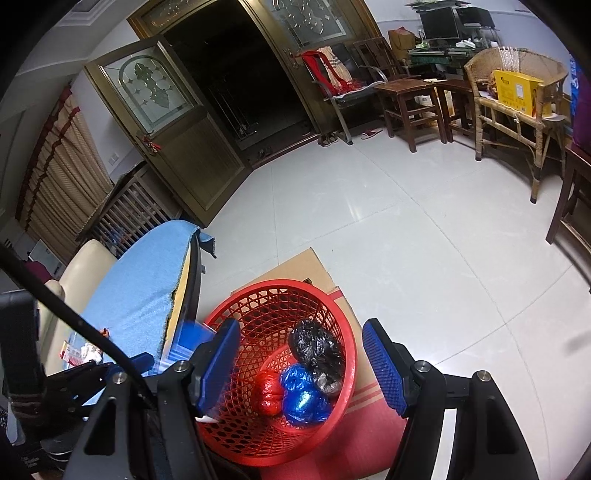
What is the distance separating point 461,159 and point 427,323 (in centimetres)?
113.0

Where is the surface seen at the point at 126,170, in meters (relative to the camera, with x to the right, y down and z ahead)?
(-2.115, -1.083, 2.047)

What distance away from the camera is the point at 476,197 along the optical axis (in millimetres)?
866

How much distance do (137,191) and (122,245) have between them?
780mm

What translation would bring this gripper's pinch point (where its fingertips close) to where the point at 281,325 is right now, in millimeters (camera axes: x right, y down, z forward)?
(-30, 72, 231)

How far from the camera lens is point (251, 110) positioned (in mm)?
3001

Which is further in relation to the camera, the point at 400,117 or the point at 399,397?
the point at 400,117

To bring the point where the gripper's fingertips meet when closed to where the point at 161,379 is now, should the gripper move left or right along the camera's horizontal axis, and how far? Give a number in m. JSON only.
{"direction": "left", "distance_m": 0.050}

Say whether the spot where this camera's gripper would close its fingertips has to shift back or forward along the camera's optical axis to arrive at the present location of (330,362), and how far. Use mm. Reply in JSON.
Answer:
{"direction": "forward", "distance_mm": 132}

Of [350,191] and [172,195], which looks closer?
[350,191]

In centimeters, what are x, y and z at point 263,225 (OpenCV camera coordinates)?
(-24.4, -22.8, 153.5)

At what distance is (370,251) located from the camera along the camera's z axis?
0.992m

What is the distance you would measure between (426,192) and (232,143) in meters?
1.995

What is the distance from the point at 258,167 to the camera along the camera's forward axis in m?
2.443

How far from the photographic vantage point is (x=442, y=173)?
108.6cm

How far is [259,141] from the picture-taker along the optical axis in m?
3.230

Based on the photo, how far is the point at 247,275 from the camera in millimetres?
1269

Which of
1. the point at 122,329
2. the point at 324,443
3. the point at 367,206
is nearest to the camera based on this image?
the point at 324,443

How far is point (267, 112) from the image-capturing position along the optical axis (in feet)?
9.984

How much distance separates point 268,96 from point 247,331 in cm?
365.7

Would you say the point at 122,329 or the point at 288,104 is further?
the point at 288,104

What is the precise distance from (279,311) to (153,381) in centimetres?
27.6

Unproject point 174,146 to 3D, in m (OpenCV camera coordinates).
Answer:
(-1.076, -0.969, 1.580)

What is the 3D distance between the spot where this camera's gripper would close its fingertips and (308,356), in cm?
17.2

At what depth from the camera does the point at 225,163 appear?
83.07 inches

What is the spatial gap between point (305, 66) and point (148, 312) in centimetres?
245.3

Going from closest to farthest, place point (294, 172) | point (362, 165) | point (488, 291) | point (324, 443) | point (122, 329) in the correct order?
point (324, 443) → point (122, 329) → point (488, 291) → point (362, 165) → point (294, 172)
